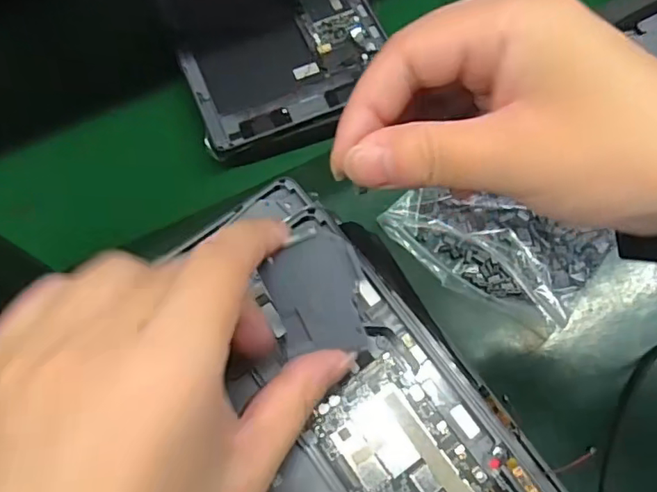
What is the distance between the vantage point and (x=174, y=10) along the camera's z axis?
503 millimetres

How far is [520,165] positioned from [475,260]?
0.25 metres

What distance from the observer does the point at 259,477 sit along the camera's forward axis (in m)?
0.16

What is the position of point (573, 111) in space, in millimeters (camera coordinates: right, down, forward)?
(68, -37, 147)

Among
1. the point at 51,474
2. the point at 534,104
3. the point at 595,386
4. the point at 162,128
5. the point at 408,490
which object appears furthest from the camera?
the point at 162,128

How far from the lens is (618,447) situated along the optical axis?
1.120 feet

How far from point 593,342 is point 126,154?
438mm

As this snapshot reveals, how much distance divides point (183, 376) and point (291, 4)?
42.6cm

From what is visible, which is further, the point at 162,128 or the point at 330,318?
the point at 162,128

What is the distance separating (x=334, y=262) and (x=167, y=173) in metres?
0.42

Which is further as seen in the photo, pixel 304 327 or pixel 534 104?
pixel 304 327

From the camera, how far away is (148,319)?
14.9cm

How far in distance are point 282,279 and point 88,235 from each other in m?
0.37

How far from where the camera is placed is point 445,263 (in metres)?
0.40

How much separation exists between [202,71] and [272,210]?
0.794 feet

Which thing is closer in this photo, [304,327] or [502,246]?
[304,327]

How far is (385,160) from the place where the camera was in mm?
172

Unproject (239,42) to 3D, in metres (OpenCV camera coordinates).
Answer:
(-0.073, -0.170, 0.480)

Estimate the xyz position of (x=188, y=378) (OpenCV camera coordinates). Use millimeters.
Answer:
(-35, 34, 142)

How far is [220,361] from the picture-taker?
0.483 ft

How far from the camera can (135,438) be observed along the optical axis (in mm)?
136

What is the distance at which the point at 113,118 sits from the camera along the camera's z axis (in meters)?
0.52

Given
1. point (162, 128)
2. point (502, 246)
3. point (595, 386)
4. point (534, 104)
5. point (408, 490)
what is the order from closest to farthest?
point (534, 104), point (408, 490), point (595, 386), point (502, 246), point (162, 128)
